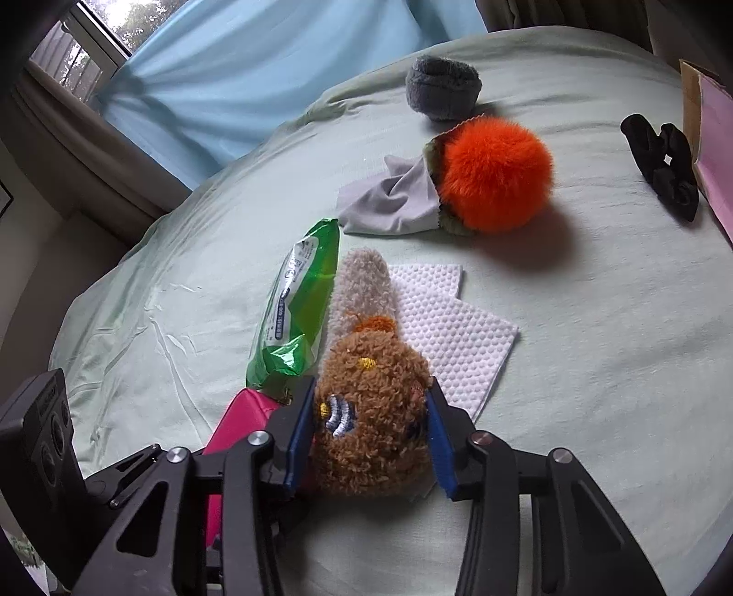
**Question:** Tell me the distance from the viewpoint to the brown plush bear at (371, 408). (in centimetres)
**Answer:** Approx. 9.6 cm.

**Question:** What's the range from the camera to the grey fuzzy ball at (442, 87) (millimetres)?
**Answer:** Approx. 201 mm.

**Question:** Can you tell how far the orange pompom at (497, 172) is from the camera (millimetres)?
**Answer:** Approx. 115 mm.

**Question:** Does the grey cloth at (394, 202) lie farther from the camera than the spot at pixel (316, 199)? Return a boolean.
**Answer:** False

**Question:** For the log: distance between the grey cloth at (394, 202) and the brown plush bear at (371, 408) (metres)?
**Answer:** Approx. 0.158 m.

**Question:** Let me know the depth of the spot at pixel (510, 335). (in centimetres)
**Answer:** Approx. 12.1 cm.

